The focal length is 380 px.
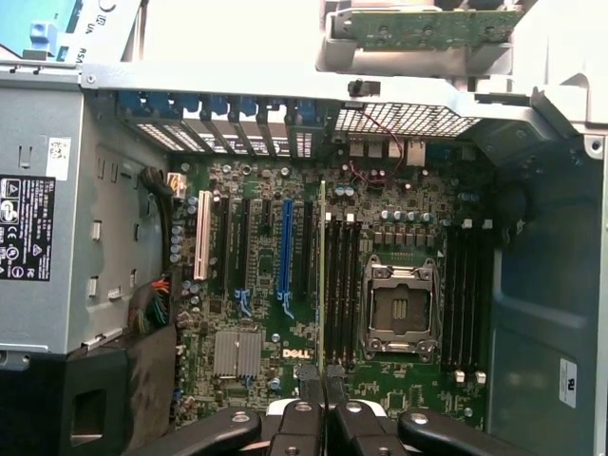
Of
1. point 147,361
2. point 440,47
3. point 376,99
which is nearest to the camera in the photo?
point 376,99

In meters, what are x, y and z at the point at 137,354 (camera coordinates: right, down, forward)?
(-0.121, 0.090, 0.272)

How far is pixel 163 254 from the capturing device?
37.5 cm

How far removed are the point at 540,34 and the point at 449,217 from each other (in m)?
0.226

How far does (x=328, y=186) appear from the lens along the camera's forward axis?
378mm

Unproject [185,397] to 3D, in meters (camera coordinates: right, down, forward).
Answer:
(-0.117, 0.165, 0.372)

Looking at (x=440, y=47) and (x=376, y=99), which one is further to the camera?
(x=440, y=47)

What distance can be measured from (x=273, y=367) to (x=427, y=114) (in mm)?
272

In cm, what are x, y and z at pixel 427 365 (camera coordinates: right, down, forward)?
(12.5, 13.3, 37.3)

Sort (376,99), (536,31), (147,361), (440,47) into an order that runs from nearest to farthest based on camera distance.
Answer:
(376,99) → (147,361) → (440,47) → (536,31)

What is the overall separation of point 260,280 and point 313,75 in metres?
0.212

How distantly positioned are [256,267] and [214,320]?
0.068m

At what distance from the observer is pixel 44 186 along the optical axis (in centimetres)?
23.0

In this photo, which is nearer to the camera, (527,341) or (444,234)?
(527,341)

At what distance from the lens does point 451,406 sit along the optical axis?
1.222 ft

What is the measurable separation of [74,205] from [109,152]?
5.4 cm

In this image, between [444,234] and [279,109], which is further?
[444,234]

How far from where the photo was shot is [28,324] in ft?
0.745

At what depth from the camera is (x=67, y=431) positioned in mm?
229

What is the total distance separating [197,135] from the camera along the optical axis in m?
0.312

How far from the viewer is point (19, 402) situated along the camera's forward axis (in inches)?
8.83

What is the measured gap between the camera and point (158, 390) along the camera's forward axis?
0.312 m

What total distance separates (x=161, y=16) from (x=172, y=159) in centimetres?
15.8
